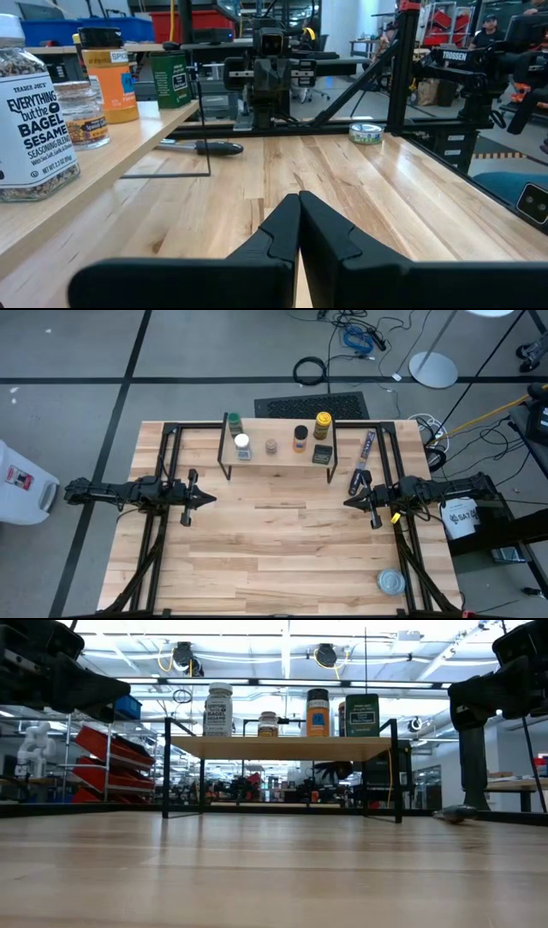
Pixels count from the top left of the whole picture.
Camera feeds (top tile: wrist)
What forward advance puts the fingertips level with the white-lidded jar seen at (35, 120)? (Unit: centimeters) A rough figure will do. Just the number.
7
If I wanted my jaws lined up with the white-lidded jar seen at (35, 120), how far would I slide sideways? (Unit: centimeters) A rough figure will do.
16 left
